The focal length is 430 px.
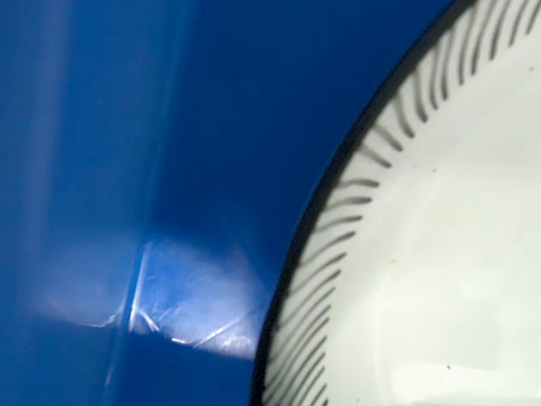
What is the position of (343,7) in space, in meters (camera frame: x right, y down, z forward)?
(0.018, -0.045, 0.105)

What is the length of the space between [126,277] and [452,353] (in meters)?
0.096

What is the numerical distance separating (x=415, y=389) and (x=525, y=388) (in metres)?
0.039

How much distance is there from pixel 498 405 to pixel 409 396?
0.033 meters

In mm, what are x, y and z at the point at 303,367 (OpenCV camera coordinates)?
(8, 37, 104)

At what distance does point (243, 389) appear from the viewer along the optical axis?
137mm

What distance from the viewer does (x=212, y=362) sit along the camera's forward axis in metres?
0.132

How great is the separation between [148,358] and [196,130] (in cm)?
6.5

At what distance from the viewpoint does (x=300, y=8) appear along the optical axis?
10.4 cm

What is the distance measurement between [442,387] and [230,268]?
0.072 meters

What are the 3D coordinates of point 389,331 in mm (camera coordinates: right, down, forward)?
(33, 33, 121)

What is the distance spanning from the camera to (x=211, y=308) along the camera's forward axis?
0.126 m

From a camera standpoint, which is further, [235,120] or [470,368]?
[470,368]

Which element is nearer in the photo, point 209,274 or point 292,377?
point 292,377

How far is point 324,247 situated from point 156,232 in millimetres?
50

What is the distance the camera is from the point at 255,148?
0.113 m

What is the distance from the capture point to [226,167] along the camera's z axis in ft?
0.371

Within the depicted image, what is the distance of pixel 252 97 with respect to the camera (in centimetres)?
10.8

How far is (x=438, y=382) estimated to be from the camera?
5.17 inches

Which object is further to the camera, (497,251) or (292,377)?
(497,251)

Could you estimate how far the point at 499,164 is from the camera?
0.107 metres
